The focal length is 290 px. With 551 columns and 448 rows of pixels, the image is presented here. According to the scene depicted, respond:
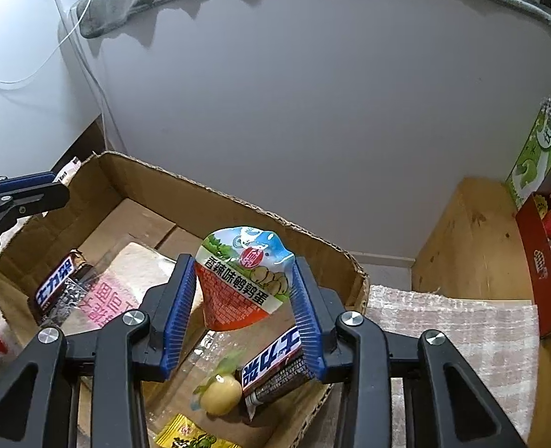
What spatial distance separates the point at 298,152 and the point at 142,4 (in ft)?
1.546

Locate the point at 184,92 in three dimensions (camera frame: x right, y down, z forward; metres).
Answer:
(-0.197, -0.290, 0.570)

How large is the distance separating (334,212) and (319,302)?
0.722 meters

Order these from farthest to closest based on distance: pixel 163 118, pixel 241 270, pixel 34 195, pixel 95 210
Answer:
pixel 163 118 > pixel 95 210 > pixel 34 195 > pixel 241 270

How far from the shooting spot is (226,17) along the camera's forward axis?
42.0cm

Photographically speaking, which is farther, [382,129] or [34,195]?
[382,129]

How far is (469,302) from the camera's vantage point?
19.4cm

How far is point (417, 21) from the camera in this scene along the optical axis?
1.173 ft

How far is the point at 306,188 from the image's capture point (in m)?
0.741

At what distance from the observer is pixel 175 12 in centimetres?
41.9

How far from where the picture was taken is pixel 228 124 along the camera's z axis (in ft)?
2.043

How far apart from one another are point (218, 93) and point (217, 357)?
0.533m

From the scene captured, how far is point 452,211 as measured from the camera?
2.110ft

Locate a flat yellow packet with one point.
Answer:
[198, 445]

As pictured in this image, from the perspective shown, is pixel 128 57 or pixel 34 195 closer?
pixel 34 195

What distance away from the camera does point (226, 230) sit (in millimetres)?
124

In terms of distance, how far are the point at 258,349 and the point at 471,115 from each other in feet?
1.926

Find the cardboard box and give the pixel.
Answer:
[237,199]

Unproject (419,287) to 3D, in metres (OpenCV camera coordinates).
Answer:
(0.452, 0.207, 0.811)
